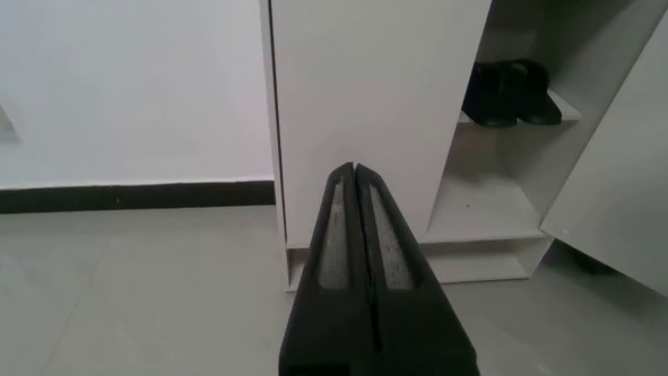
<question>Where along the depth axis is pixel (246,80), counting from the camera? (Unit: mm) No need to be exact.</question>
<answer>Looks like 663 mm.</answer>
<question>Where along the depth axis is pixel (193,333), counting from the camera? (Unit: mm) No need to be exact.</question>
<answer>Looks like 620 mm.</answer>
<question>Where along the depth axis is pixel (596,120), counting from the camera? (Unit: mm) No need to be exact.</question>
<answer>Looks like 538 mm.</answer>
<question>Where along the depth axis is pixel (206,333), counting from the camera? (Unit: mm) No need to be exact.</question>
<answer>Looks like 621 mm.</answer>
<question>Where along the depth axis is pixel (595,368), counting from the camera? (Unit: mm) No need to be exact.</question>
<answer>Looks like 614 mm.</answer>
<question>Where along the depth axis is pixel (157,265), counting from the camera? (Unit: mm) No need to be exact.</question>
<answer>Looks like 711 mm.</answer>
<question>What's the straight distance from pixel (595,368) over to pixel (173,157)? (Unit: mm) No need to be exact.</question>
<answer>About 856 mm apart.</answer>
